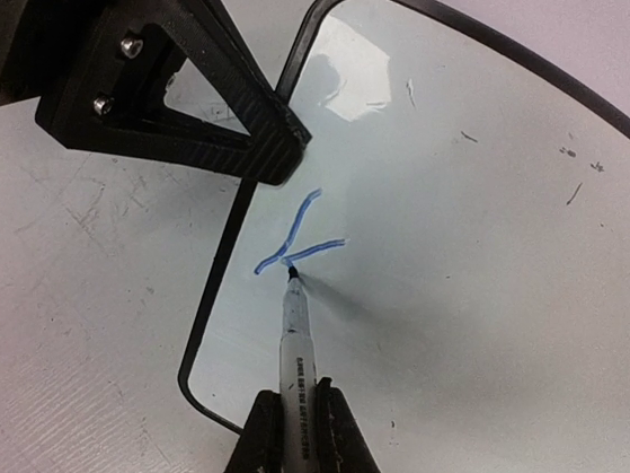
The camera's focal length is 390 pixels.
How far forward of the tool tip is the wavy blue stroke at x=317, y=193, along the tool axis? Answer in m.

0.050 metres

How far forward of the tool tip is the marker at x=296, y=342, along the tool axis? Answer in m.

0.014 metres

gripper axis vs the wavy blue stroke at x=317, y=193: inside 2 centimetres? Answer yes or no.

no

